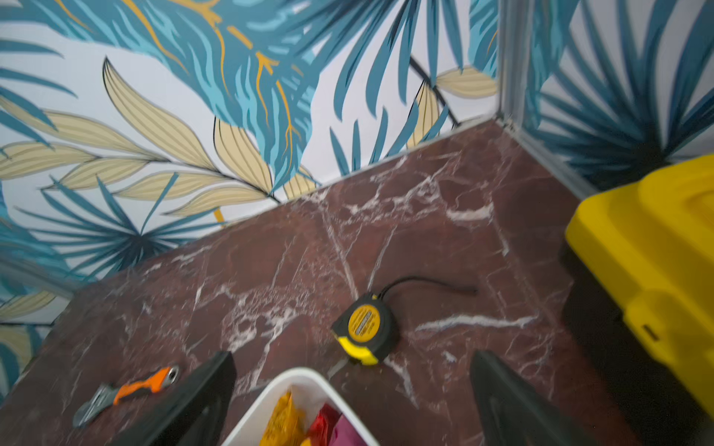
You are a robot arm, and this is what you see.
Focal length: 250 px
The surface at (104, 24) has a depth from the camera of 37.1 cm.
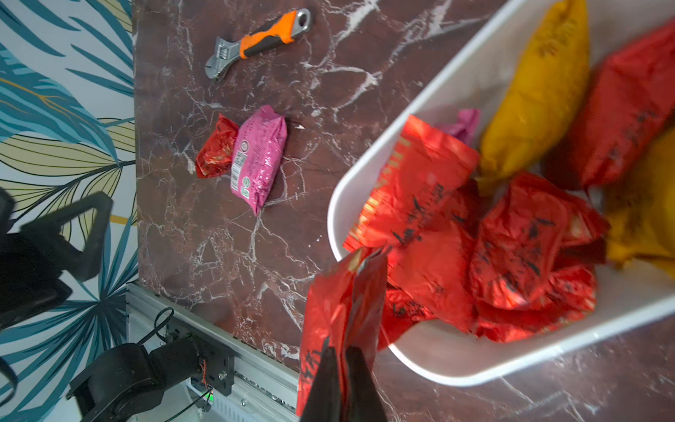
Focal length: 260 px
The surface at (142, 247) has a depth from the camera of 57.1 cm.
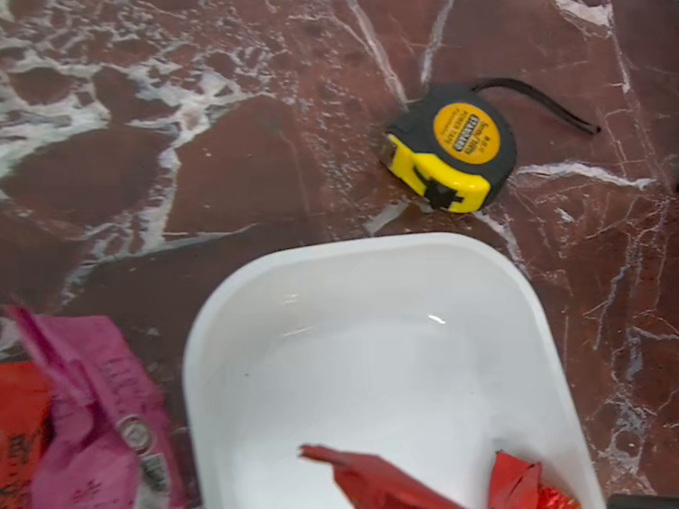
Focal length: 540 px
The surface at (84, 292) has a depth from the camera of 28.0 cm.
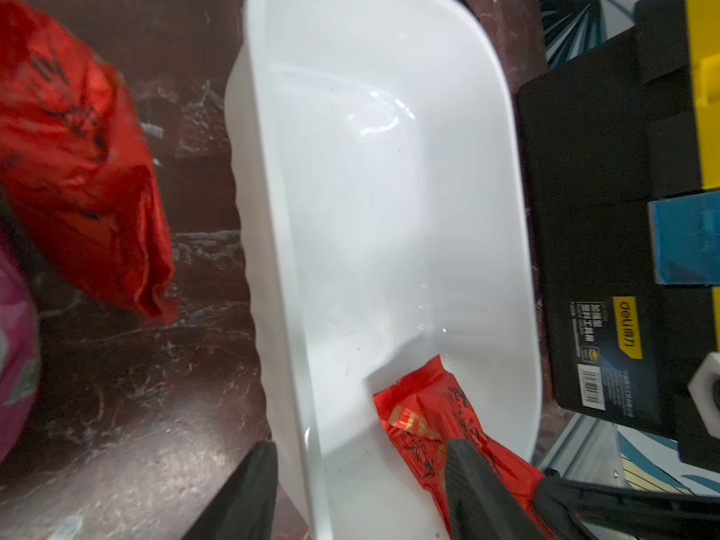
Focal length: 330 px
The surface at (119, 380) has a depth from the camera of 12.8 cm.
